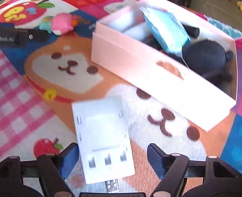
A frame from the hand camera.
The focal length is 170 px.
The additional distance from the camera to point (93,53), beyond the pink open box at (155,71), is 34 mm.
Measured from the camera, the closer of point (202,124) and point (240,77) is point (202,124).
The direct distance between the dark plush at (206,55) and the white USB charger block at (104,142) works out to 189 mm.
